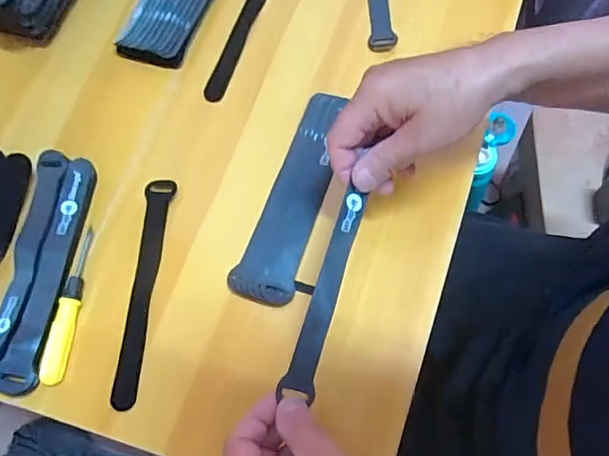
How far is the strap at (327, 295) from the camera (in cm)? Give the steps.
Edges: (366, 193), (295, 392)
True size ≈ 15.2 cm
Apparent size = √((366 − 295)² + (392 − 193)²) = 211 px
Focal length ≈ 500 px
Distance from the camera = focal length × true size ÷ apparent size = 500 × 15.2 ÷ 211 = 36.0 cm
